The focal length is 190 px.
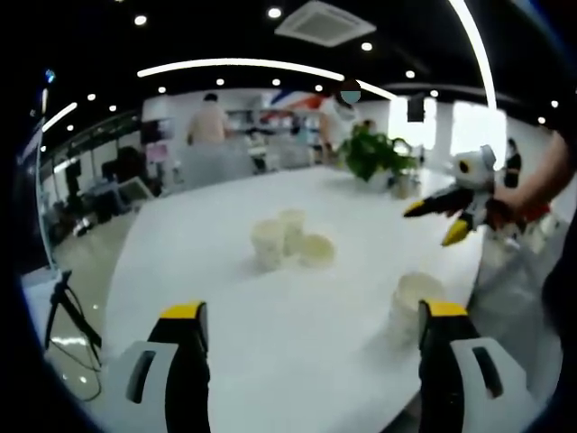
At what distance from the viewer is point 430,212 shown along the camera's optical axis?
0.289m

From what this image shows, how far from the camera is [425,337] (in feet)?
0.227

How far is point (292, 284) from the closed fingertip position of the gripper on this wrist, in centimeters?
23.2

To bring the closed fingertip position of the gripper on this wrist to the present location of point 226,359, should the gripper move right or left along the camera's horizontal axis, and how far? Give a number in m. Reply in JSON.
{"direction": "left", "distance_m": 0.110}

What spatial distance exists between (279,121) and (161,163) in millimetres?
3661

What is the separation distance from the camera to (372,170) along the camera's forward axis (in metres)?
0.805

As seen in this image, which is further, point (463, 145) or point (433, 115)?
point (433, 115)

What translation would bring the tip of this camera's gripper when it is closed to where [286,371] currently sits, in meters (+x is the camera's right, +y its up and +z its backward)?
(-0.026, -0.142, -0.068)

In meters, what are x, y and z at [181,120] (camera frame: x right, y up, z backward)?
(-3.153, 2.528, -3.522)

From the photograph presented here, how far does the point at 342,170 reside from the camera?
1316 mm

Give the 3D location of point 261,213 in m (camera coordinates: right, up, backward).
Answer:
(-0.160, 0.029, -0.640)

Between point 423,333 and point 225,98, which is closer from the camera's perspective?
point 423,333

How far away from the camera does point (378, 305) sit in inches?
11.50

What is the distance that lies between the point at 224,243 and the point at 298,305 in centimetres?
27.7

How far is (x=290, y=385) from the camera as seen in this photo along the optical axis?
0.173 meters

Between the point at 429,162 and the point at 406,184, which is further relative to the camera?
the point at 429,162

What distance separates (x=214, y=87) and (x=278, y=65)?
2.077 meters

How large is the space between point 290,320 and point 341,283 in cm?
12.3

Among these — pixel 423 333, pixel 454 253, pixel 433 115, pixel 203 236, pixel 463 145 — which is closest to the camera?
pixel 423 333

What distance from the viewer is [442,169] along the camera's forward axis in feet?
13.714

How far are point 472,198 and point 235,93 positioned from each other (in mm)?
5646

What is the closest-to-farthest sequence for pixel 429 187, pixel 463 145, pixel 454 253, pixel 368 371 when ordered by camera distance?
pixel 368 371
pixel 454 253
pixel 429 187
pixel 463 145

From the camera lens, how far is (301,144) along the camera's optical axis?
9.176ft

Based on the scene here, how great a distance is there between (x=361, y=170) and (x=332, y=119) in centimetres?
85.2

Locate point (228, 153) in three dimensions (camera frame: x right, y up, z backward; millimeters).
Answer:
(-495, 423, -1070)

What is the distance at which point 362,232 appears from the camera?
521 millimetres

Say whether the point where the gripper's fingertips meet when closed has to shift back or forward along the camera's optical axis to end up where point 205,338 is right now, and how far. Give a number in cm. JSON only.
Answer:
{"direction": "back", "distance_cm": 4.6}
